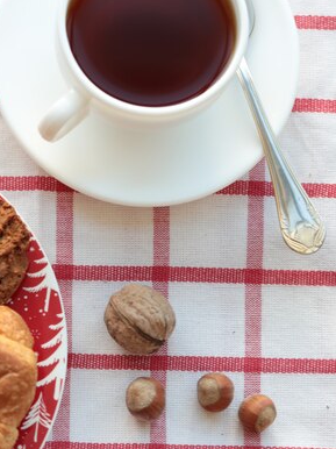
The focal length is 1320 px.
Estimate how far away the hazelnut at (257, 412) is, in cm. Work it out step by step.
Edges: (257, 394), (257, 435)
Real size: about 2.1 cm
Size in the image = 435 - 394 = 41 px
Distance from the camera = focal length * real size / size in the image = 1320 * 2.1 / 41 = 67.6 cm
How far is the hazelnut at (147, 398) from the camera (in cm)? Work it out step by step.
Edges: (145, 377), (145, 420)
Real size: about 2.2 cm
Size in the image = 420 - 377 = 43 px
Distance from the camera = focal length * real size / size in the image = 1320 * 2.2 / 43 = 67.5 cm
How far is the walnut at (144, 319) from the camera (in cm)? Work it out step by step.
Edges: (104, 319), (175, 319)
Real size: about 3.7 cm
Size in the image = 175 - 104 = 71 px
Distance from the camera = focal length * real size / size in the image = 1320 * 3.7 / 71 = 68.8 cm
